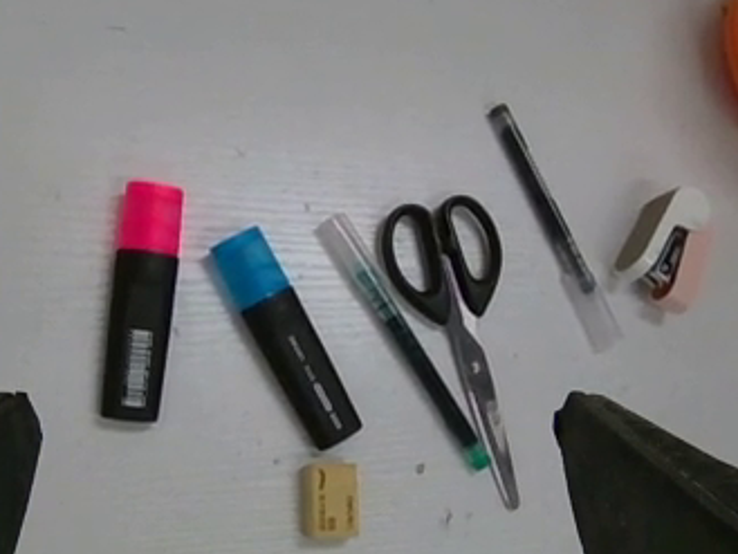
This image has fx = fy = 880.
If the arm must stay on the far side of the yellowish eraser near [328, 483] from the pink-capped highlighter near [149, 245], which side of the yellowish eraser near [328, 483] should it be on, left or right?
Answer:
right
Which side of the photo, bottom or top, should a crop start from so that the yellowish eraser near [328, 483] disappears before the pink-capped highlighter near [149, 245]?
Answer:
bottom
Is the pink-capped highlighter near [149, 245] neither right of the centre nor in the exact middle of the photo?
Answer:
yes
